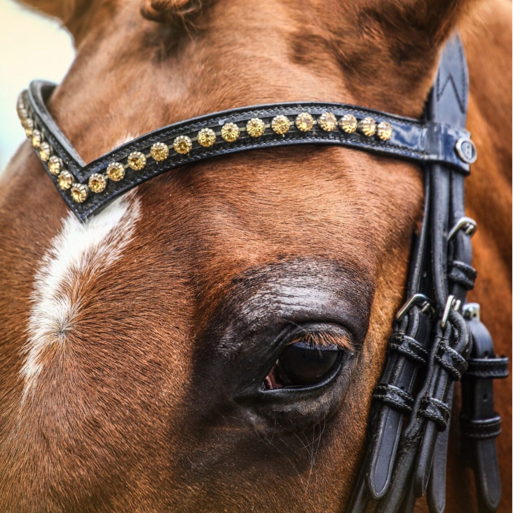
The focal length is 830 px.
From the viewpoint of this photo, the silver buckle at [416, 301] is 0.45 m away.
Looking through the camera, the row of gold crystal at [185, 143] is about 0.44 m away.
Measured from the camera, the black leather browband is 0.45 m away.
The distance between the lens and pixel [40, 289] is 0.43 m.
